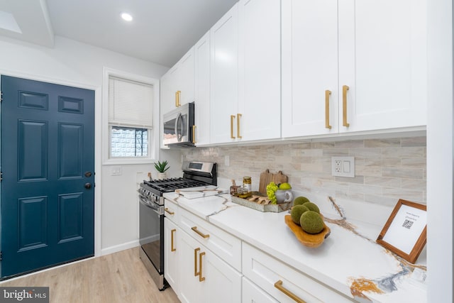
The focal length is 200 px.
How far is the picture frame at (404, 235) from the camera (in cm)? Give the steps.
Endpoints: (422, 203), (394, 254)
Physical span ~ 22.5 cm
Span in the image = sqrt((422 - 394)**2 + (254 - 203)**2) = 58 px
Distance from the camera = focal length * physical span / span in the image = 200 * 22.5 / 58 = 77.6 cm
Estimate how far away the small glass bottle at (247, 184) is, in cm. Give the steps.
Endpoints: (247, 176), (247, 191)
Physical span ~ 12.7 cm
Span in the image = 191 - 176 = 15 px
Distance from the camera = focal length * physical span / span in the image = 200 * 12.7 / 15 = 169.3 cm
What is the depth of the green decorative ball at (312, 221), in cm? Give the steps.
Endpoints: (299, 224), (325, 224)
Physical span ~ 10.6 cm
Span in the image = 325 - 299 = 26 px
Distance from the camera = focal length * physical span / span in the image = 200 * 10.6 / 26 = 81.5 cm
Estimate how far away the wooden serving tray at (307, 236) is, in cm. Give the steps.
Endpoints: (284, 222), (330, 231)
Physical span ~ 19.0 cm
Span in the image = sqrt((330 - 284)**2 + (231 - 222)**2) = 47 px
Distance from the camera = focal length * physical span / span in the image = 200 * 19.0 / 47 = 80.9 cm
